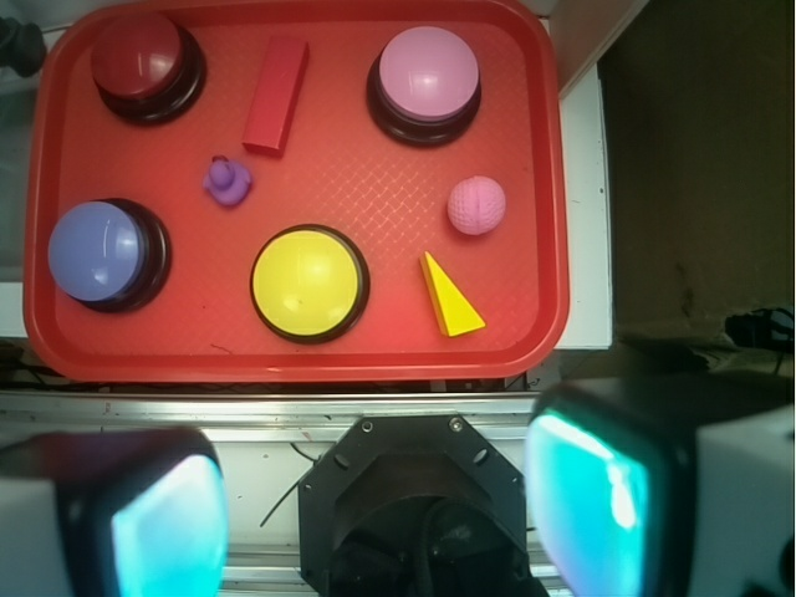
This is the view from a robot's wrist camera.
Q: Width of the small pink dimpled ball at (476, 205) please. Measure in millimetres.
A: 40
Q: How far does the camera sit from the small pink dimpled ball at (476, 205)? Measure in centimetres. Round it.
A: 28
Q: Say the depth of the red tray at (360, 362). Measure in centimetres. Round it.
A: 30
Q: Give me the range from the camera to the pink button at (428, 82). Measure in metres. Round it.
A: 0.28
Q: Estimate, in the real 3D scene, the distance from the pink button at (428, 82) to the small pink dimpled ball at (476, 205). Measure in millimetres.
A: 93
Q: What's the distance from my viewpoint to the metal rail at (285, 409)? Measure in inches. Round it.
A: 12
